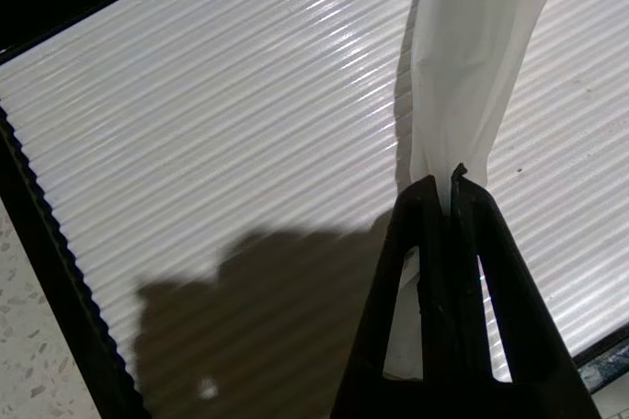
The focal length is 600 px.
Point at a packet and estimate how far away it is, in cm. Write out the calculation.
Pixel: (481, 28)
Edge pixels: (414, 28), (523, 54)
Size in the image = √((523 − 414)² + (54 − 28)²) = 112 px
Physical size ≈ 3.1 cm
Depth = focal length × physical size ÷ size in the image = 600 × 3.1 ÷ 112 = 16.6 cm
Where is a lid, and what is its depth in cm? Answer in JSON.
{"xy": [218, 164], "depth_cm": 16.7}
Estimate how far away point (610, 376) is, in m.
0.14
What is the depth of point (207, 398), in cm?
14.7
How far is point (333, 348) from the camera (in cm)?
14.9
